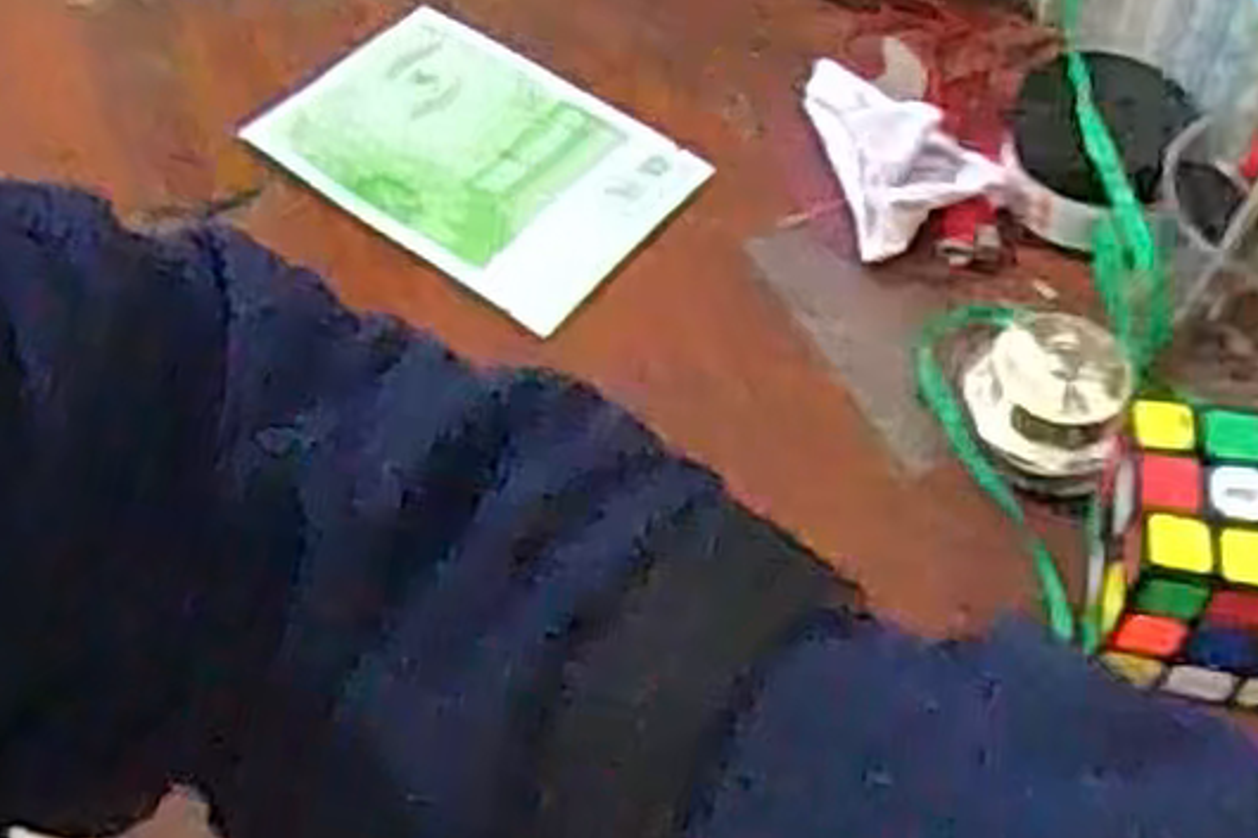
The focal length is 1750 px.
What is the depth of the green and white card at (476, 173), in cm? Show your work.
Opposite edges: (242, 131), (710, 176)
Real size: about 15.6 cm
Apparent size = sqrt((710 - 242)^2 + (176 - 131)^2) = 470 px
Depth = focal length * real size / apparent size = 1750 * 15.6 / 470 = 58.1 cm
